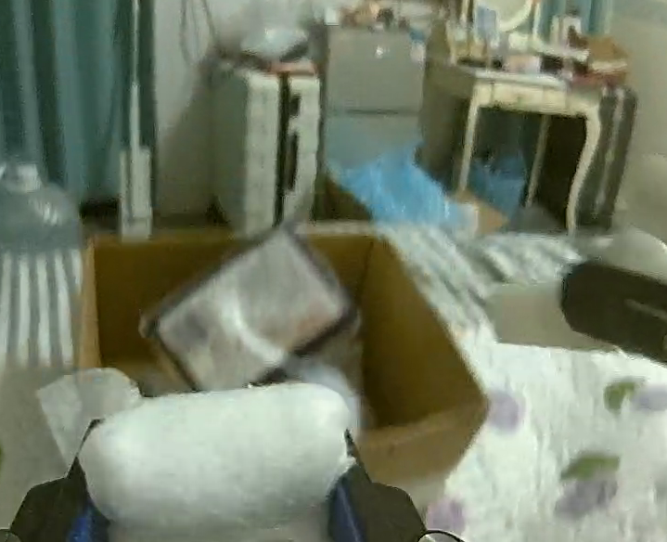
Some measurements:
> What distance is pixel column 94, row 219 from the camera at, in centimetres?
The distance between the lens and pixel column 94, row 219 is 212.3cm.
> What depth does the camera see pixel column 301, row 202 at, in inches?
From where the picture was taken, pixel column 301, row 202 is about 78.2in away.
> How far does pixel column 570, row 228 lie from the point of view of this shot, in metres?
From the viewpoint of this photo, pixel column 570, row 228 is 2.555m away.
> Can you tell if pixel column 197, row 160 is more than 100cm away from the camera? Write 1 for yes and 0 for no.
1
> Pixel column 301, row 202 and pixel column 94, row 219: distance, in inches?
Pixel column 301, row 202 and pixel column 94, row 219 are 33.2in apart.
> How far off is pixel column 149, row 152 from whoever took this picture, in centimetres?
In this image, the depth of pixel column 149, row 152 is roughly 205.0cm.
